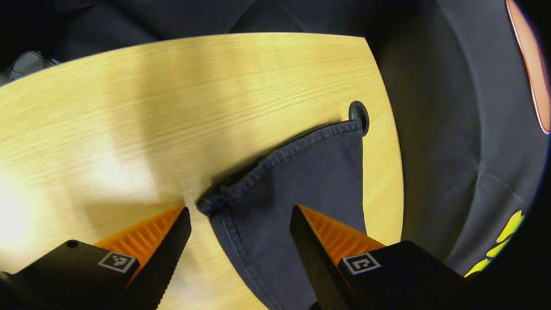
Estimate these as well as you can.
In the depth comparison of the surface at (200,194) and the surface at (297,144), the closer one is the surface at (200,194).
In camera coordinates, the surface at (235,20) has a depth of 17.9 inches.
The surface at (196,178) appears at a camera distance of 6.1 inches.
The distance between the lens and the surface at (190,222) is 5.8 inches.
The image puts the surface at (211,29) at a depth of 19.6 inches.
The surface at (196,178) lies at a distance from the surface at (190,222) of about 1.6 inches.
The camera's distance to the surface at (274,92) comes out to 7.6 inches.
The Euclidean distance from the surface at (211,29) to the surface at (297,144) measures 21.4 inches.
